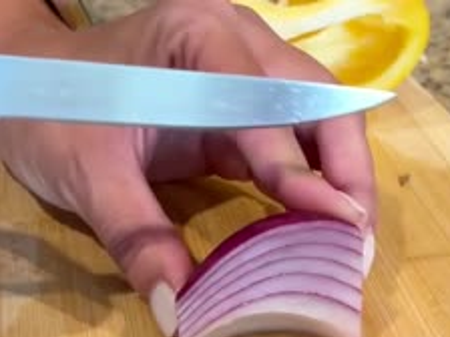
From the camera, how far is the red onion half at (278,283)? Roughly 58.9 centimetres from the viewpoint.
depth of the spot at pixel (306,243) Estimated at 58.9 centimetres.
Could you estimate how far the spot at pixel (358,183) is from the camera? Looks like 62.4 centimetres.
How far away does the spot at pixel (364,53) sit from the point where this was shot? Approximately 72.4 centimetres.
Judge whether the spot at pixel (236,307) lies more than 80 centimetres away from the camera. Answer yes or no. no
Give an estimate of the distance between the spot at pixel (306,243) and the red onion half at (278,283). Roughly 1.5 centimetres in a straight line.
